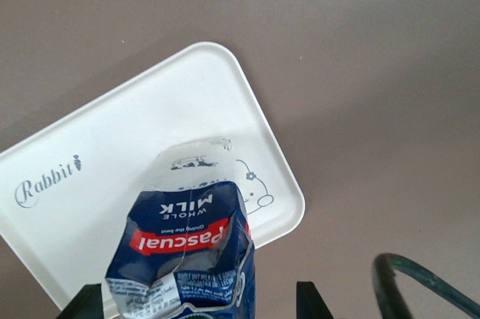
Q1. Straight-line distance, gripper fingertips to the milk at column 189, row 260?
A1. 1.6 centimetres.

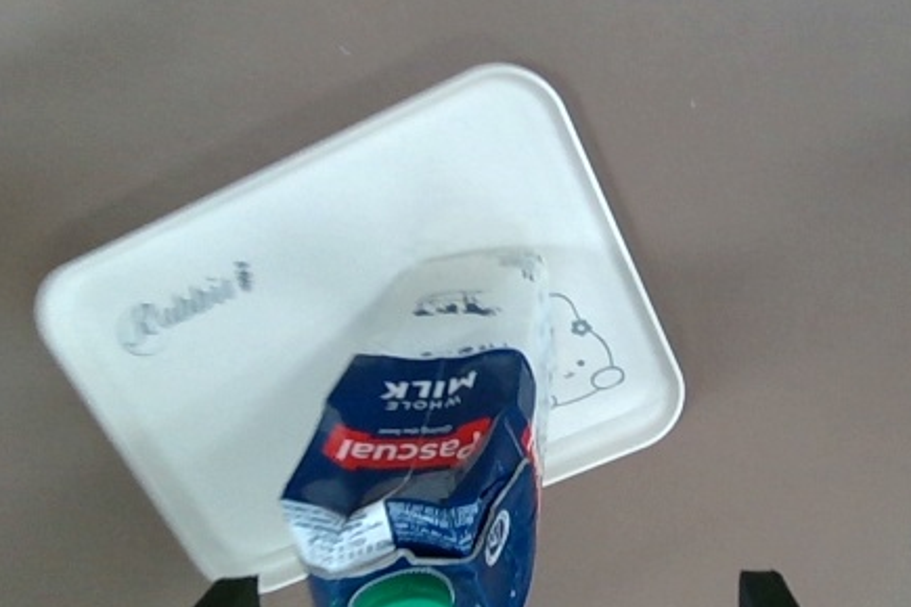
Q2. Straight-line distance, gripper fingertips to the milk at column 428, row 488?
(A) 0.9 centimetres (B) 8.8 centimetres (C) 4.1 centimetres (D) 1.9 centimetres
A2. (B) 8.8 centimetres

